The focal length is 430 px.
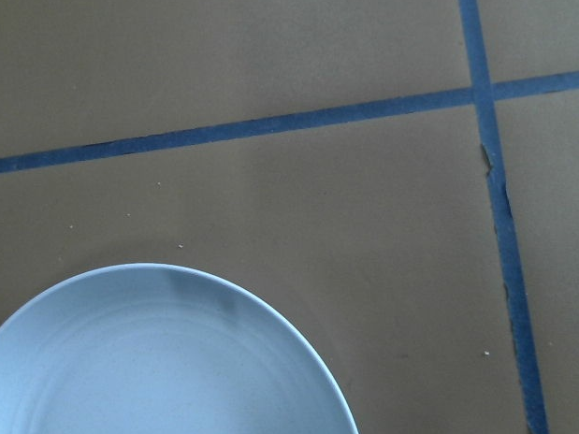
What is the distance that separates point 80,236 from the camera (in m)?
0.267

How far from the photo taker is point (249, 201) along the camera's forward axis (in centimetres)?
25.6

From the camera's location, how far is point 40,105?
27.8cm

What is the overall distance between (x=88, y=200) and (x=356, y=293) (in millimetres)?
173

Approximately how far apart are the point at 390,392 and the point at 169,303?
132 mm

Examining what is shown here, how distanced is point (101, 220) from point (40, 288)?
0.057 metres

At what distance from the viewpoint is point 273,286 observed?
250 mm

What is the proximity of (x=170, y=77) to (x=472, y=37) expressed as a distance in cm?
18.1

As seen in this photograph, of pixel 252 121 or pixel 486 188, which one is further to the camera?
pixel 252 121

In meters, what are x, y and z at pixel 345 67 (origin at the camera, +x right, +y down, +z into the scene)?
(0.033, -0.088, 0.256)

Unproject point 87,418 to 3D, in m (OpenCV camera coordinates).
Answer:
(-0.117, 0.117, 0.250)

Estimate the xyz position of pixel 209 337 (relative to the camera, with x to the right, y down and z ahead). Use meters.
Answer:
(-0.046, 0.068, 0.245)

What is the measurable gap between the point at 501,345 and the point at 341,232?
10.4cm

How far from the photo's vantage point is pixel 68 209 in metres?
0.270

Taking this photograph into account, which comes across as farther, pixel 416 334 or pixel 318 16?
pixel 318 16

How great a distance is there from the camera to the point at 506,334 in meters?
0.231

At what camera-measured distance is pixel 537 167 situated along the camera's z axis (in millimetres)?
237

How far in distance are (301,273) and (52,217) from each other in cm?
16.0

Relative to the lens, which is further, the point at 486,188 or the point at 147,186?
the point at 147,186

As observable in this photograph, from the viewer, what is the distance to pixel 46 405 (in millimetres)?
251

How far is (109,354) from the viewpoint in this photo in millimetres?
251
